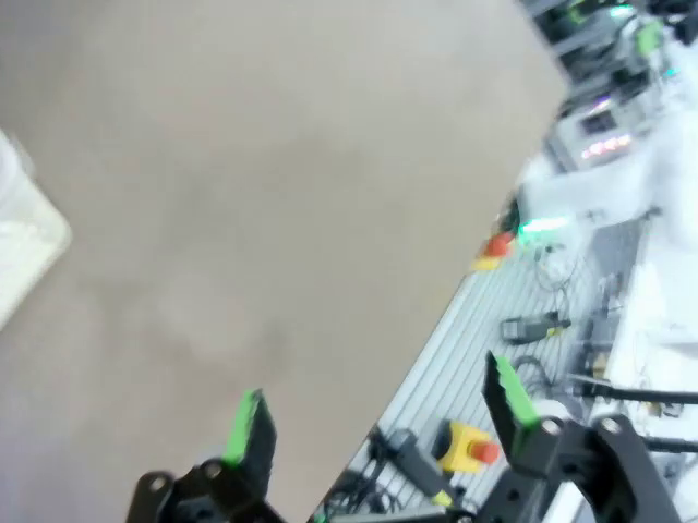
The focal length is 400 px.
I'd like the distance from the camera to point x=618, y=452. (in cm) No need to be exact. Format: JSON -> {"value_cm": 8}
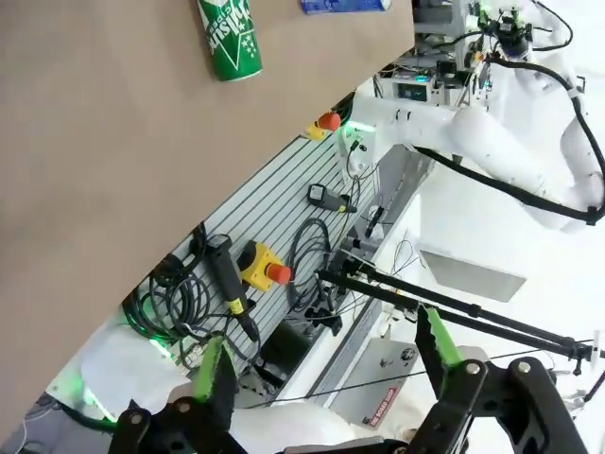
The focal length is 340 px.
I'd like the distance from the camera to point x=500, y=409. (in cm) No need to be exact. Format: JSON -> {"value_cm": 8}
